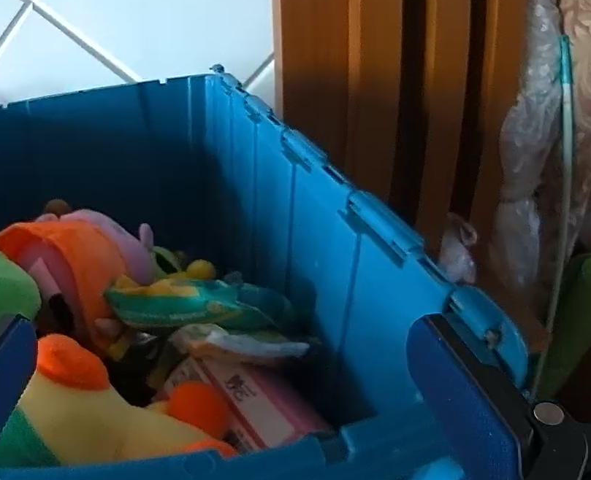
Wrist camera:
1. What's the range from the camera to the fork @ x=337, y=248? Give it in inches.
no fork visible
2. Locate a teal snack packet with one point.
x=201, y=304
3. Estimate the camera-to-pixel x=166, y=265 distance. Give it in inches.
20.1 inches
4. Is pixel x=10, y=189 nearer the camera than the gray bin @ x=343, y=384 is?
no gray bin visible
